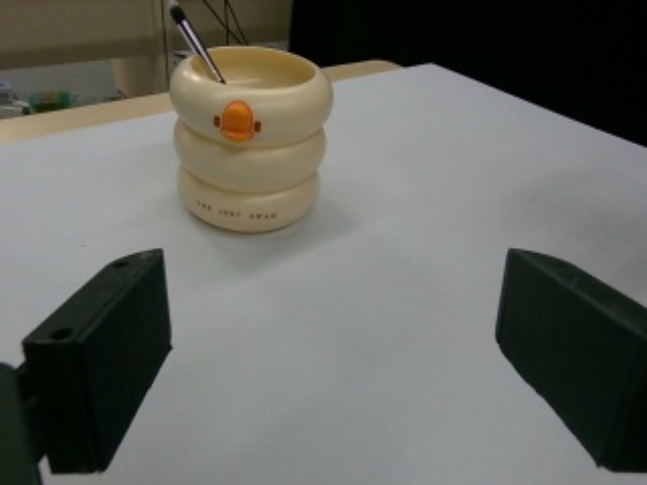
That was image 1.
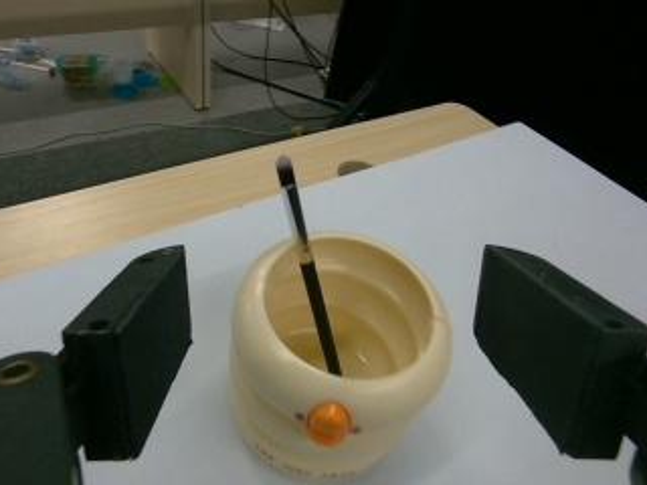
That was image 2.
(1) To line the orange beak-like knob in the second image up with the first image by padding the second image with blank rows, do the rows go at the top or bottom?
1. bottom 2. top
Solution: 1
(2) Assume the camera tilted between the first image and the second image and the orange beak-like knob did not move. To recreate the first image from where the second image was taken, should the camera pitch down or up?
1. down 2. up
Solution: 1
